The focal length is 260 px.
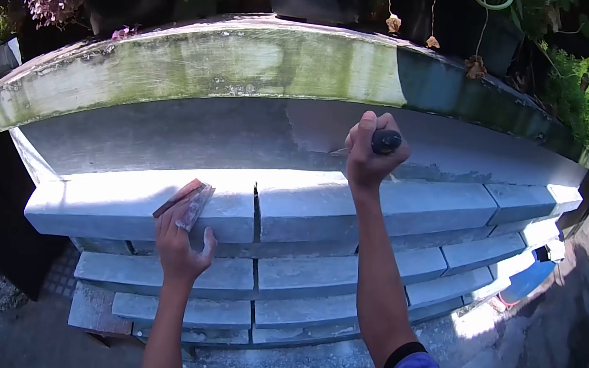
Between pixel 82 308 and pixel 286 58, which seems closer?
pixel 286 58

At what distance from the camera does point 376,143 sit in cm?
27.7

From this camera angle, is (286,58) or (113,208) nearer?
(286,58)

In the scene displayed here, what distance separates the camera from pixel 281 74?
0.253 m

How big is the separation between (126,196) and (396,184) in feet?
1.741

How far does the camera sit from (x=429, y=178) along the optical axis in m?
0.519

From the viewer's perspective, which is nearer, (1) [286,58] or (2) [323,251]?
(1) [286,58]

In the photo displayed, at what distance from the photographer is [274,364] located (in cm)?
120.9

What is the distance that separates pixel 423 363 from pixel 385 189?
33.5 centimetres

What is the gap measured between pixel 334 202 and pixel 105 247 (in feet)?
1.964

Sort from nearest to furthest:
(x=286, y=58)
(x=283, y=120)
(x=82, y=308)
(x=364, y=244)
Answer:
(x=286, y=58) < (x=364, y=244) < (x=283, y=120) < (x=82, y=308)

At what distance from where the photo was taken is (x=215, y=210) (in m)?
0.400

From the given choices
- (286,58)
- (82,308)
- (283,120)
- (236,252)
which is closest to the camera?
(286,58)

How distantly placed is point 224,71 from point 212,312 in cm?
76.2

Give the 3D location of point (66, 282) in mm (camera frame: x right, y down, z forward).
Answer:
(-1731, 758, 1282)

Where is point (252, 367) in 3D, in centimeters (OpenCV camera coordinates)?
(-19.5, 104.0, 117.0)

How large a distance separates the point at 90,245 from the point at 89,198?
28.0 centimetres

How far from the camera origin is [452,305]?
112.9 cm

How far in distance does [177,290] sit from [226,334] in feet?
2.440

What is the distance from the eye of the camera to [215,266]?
615 millimetres

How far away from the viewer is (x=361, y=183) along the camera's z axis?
1.053ft

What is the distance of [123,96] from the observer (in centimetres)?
23.4

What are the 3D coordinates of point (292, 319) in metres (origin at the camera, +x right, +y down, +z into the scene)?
(0.008, 0.453, 0.782)
